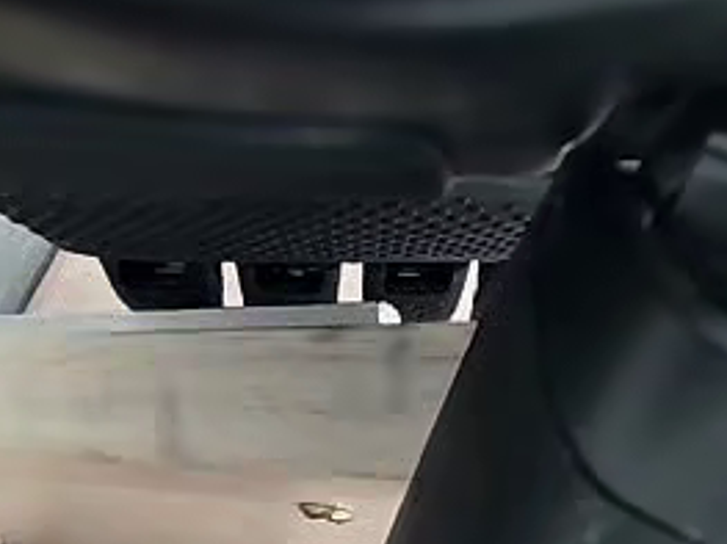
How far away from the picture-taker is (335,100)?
64 mm

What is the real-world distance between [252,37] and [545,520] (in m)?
0.042

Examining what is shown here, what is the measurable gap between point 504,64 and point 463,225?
0.098ft

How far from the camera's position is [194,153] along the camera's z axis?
6.8cm

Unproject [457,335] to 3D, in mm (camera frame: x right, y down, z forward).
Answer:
(12, 8, 104)

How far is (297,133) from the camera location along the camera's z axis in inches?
2.62

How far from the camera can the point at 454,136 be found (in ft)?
0.216

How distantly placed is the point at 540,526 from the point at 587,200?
0.026 m

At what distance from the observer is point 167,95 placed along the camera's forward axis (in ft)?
0.208

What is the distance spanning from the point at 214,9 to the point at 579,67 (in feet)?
0.080

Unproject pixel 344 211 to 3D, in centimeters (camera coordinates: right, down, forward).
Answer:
(-0.2, -0.6, 8.5)

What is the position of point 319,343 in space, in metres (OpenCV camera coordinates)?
(-0.006, 0.010, 0.113)

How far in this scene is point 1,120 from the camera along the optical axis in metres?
0.067

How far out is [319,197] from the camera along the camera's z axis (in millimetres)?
75

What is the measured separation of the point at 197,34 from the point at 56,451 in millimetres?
97

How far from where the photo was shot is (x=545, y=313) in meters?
0.068

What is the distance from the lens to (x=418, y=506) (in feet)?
0.252
